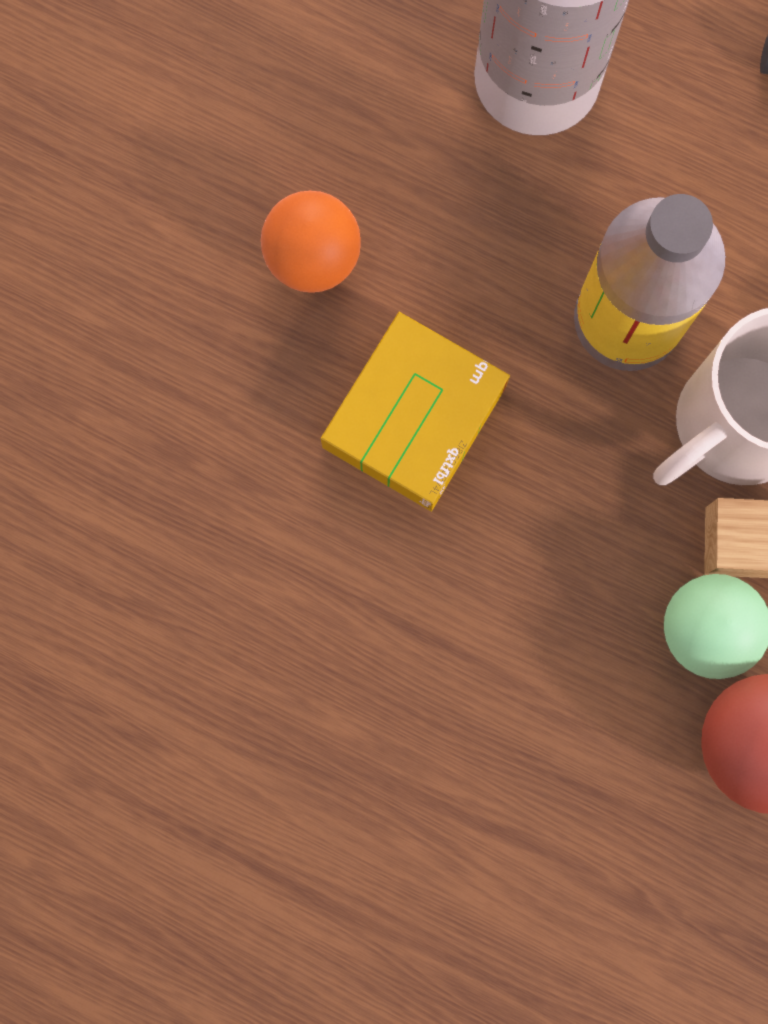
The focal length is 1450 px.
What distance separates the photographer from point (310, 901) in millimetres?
789

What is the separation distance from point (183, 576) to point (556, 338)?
0.838ft

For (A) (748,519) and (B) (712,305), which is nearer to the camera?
(A) (748,519)

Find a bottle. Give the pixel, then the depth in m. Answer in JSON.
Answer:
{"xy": [649, 281], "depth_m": 0.719}

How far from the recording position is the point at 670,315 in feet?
2.405

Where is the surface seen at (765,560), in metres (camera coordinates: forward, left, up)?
(0.788, -0.208, -0.026)

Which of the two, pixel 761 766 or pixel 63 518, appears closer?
pixel 761 766

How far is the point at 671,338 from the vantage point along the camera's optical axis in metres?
0.782

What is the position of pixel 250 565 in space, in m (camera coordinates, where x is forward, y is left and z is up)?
(0.819, 0.076, -0.030)

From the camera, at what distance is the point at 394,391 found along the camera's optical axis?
808 mm

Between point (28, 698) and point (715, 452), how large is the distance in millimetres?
403

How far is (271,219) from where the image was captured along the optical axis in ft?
2.641

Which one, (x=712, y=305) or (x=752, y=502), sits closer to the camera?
(x=752, y=502)

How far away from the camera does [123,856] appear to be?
79.3 centimetres

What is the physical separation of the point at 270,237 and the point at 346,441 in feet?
0.397

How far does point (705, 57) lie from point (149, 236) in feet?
1.149

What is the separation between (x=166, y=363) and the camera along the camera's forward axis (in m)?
0.839

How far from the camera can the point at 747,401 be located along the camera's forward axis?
831 mm
